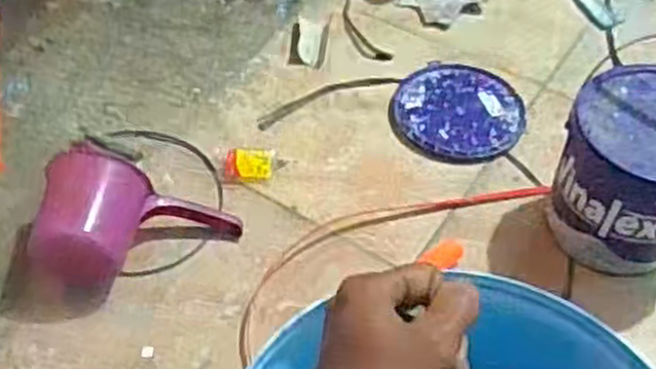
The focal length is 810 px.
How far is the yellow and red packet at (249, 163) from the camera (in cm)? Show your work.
Edges: (224, 164), (275, 164)
Actual size ≈ 7.2 cm
Size in the image = 275 - 224 = 51 px
Distance from the camera = focal length * actual size / size in the image = 810 * 7.2 / 51 = 114.4 cm
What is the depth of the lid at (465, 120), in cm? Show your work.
Edges: (388, 114), (526, 114)
Actual size ≈ 20.2 cm
Size in the image = 526 - 388 = 138 px
Distance from the camera = focal length * actual size / size in the image = 810 * 20.2 / 138 = 118.6 cm
